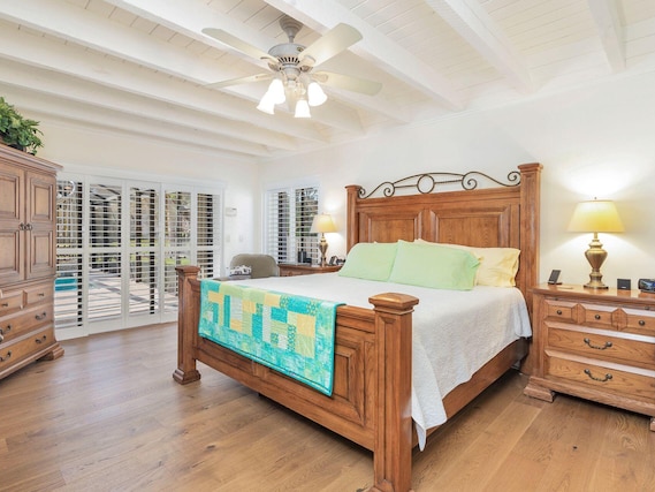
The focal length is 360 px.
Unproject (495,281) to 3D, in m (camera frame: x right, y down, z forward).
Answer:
(1.42, 0.30, 3.09)

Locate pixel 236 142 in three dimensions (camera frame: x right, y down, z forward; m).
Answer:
(-1.30, -1.48, 5.19)

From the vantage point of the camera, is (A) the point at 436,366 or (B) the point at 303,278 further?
(B) the point at 303,278

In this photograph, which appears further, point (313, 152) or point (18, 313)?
point (313, 152)

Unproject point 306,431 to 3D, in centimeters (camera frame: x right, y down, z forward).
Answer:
(-13, 115, 225)

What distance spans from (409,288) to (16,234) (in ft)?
10.7

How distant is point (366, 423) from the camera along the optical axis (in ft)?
5.97

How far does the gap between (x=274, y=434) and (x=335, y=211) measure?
313 cm

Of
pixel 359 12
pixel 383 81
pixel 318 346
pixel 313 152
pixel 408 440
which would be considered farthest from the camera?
pixel 313 152

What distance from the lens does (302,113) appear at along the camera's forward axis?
2.58m

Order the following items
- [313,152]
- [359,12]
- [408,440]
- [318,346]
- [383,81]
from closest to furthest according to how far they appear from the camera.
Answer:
[408,440], [318,346], [359,12], [383,81], [313,152]

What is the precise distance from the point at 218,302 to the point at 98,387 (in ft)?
3.92

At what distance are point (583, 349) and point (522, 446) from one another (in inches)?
36.0

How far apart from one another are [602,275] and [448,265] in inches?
46.9

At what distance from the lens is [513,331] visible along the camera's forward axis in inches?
112

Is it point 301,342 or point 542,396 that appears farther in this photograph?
point 542,396

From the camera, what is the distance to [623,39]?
2657mm

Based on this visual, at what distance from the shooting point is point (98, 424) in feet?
7.46

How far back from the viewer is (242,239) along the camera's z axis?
5868mm

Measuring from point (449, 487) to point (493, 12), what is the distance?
2806 mm

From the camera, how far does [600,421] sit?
239cm

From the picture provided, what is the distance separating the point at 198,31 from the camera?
2.26 m

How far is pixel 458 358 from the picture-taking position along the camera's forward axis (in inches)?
80.7
